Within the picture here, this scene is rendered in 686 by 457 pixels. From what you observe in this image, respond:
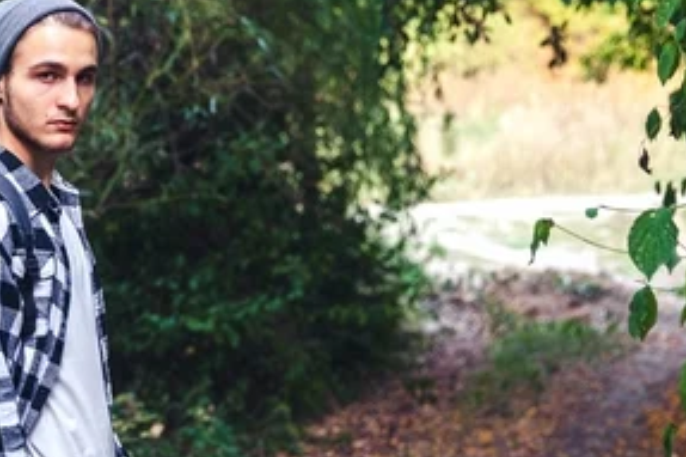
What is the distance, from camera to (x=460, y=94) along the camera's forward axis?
20.3 meters

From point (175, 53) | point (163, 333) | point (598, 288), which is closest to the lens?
point (175, 53)

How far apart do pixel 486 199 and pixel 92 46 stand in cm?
1333

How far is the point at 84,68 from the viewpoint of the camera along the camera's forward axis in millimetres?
2904

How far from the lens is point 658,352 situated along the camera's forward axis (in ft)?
32.7

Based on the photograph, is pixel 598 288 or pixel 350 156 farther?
pixel 598 288

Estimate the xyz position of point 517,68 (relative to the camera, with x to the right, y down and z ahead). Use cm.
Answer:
(221, -204, 2079)

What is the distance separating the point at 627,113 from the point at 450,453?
34.0ft

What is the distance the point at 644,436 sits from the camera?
8054 millimetres

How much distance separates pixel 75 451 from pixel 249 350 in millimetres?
5763

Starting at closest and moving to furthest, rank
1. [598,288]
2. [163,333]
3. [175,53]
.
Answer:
1. [175,53]
2. [163,333]
3. [598,288]

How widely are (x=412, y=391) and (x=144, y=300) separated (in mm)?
1728

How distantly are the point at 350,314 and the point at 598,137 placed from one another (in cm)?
845

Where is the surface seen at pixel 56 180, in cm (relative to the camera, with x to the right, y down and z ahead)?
(-53, -9, 297)

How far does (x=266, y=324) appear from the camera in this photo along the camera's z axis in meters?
8.57

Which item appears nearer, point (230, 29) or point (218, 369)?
point (230, 29)

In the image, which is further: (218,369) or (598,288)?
(598,288)

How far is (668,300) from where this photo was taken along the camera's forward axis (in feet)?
35.9

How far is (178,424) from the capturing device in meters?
8.23

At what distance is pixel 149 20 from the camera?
23.5 feet

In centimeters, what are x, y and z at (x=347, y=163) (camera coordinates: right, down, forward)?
(3, -35, 882)

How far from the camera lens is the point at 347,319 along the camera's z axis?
9.20 m

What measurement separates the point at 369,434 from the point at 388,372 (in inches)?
40.5
